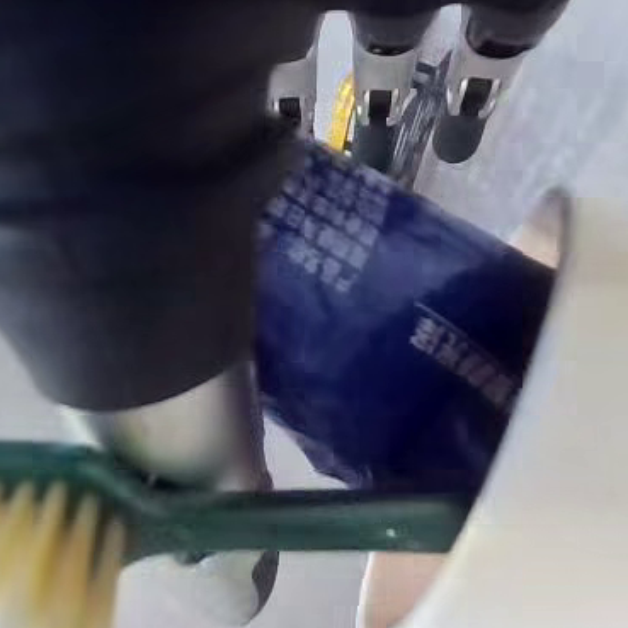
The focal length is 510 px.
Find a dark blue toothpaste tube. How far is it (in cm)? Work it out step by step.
Position in the image: (393, 317)
Opposite edges: (313, 467), (442, 210)
Size in the image = √((442 - 313)² + (467 - 210)²) = 288 px
Real size ≈ 5.6 cm
Depth = focal length · real size / size in the image = 510 · 5.6 / 288 = 9.9 cm
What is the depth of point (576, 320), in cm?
7.1
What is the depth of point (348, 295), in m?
0.09
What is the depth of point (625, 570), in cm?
6.3
